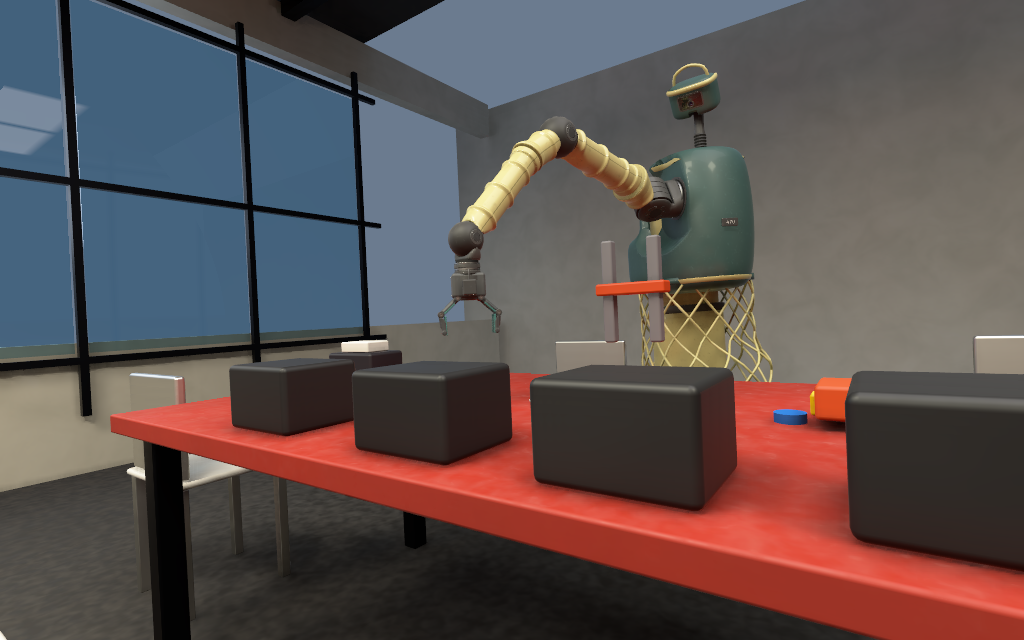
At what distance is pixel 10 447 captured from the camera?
127.38 inches

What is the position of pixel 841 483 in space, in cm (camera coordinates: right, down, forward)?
(40.2, 19.9, 62.3)

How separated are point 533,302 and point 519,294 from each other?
0.265m

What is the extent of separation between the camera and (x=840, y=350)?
16.758 ft

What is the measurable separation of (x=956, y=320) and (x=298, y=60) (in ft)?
21.741

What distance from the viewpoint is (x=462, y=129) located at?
7.095m

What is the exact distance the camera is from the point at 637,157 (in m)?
6.250

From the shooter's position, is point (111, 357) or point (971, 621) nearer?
point (971, 621)

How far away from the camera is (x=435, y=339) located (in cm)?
637.8

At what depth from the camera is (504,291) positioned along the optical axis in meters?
7.491

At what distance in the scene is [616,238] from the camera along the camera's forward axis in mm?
6447

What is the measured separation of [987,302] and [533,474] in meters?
5.591

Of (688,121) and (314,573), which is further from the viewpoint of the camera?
(688,121)

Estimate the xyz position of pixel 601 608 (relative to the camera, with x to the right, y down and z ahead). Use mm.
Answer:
(289, 933, 1653)

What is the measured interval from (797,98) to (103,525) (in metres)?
6.549

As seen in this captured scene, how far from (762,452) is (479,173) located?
737.0 cm

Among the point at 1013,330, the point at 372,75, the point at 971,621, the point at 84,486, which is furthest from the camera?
the point at 372,75

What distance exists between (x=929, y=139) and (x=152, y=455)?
612.5 centimetres

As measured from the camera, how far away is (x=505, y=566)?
1957mm

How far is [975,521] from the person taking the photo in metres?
0.417

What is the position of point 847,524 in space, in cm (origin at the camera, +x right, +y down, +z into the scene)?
(33.4, 20.4, 50.9)

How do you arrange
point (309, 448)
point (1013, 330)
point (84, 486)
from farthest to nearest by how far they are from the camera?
point (1013, 330) > point (84, 486) > point (309, 448)

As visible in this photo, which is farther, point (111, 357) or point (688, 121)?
point (688, 121)
